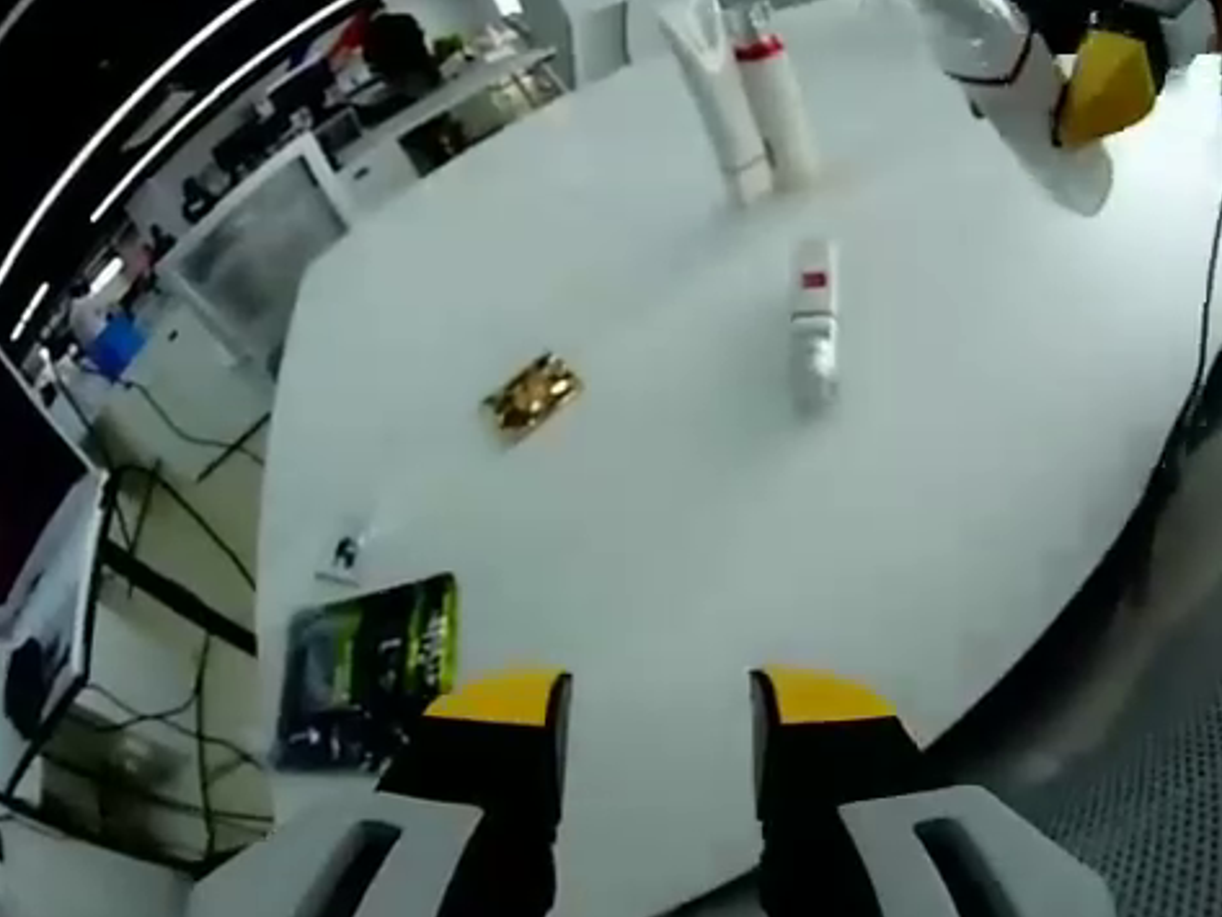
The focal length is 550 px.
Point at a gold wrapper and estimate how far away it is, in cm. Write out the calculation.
Pixel: (530, 396)
Endpoints: (496, 424), (566, 367)
Apparent size = √((566 − 496)² + (424 − 367)²) = 90 px
Physical size ≈ 6.2 cm
Depth = focal length × physical size / apparent size = 550 × 6.2 / 90 = 37.9 cm
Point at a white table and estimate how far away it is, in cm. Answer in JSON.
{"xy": [654, 479], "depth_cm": 28.6}
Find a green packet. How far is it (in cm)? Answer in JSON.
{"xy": [365, 670], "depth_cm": 26.7}
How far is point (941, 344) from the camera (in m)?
0.270
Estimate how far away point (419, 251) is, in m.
0.667
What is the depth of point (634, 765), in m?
0.193
